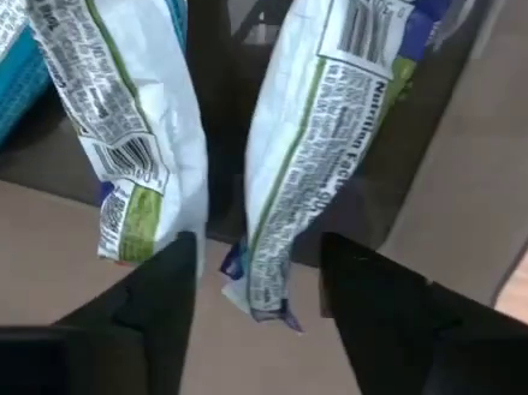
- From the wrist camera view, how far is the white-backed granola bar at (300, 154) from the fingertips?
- 29 mm
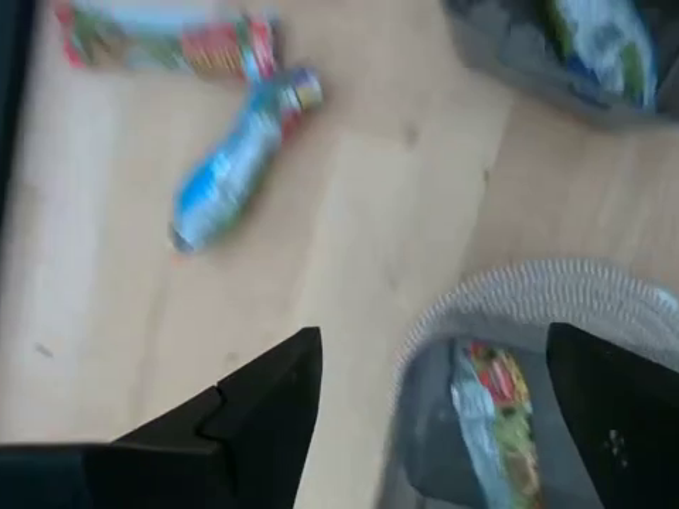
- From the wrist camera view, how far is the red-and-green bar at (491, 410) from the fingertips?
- 170 mm
